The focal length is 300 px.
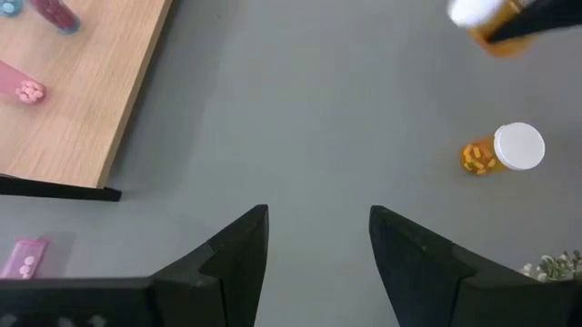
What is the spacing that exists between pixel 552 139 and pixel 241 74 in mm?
379

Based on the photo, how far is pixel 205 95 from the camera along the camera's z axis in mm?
323

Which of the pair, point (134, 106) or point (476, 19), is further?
point (134, 106)

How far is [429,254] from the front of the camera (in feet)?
0.222

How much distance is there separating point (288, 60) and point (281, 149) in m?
0.106

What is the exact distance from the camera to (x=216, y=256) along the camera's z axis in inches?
2.64

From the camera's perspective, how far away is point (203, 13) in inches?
13.43

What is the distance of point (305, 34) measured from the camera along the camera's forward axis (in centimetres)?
34.8

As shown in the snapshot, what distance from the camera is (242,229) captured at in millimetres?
83

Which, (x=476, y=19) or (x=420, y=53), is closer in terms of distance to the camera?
(x=476, y=19)

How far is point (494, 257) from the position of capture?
0.322 meters

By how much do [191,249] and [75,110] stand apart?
0.551 ft

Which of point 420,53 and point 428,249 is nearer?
point 428,249

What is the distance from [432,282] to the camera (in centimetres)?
6.6

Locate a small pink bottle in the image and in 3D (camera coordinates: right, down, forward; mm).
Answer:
(22, 259), at (-254, 87, 273)

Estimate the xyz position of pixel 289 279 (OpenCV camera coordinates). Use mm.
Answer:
(-4, 114, 298)

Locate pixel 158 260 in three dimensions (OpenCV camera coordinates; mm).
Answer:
(-133, 92, 290)

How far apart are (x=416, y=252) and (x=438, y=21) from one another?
0.390 metres
